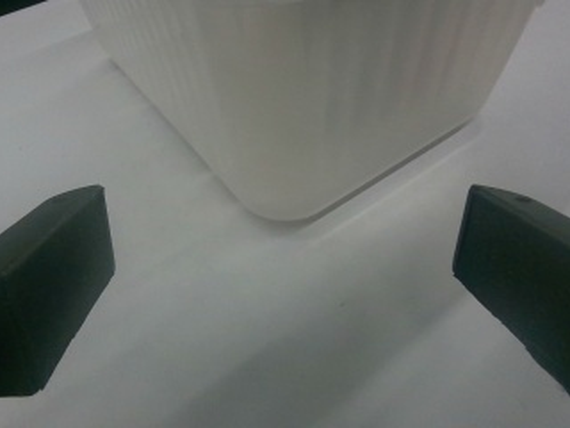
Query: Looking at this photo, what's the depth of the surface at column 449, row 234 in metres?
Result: 0.156
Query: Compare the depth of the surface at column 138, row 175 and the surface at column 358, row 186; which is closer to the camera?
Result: surface at column 358, row 186
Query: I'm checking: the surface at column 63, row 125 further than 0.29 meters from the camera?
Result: No.
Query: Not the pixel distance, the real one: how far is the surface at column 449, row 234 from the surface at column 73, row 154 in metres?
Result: 0.191
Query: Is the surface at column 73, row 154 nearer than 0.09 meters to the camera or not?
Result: No.
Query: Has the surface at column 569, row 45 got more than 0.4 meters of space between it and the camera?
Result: No.
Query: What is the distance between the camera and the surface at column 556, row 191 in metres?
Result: 0.167
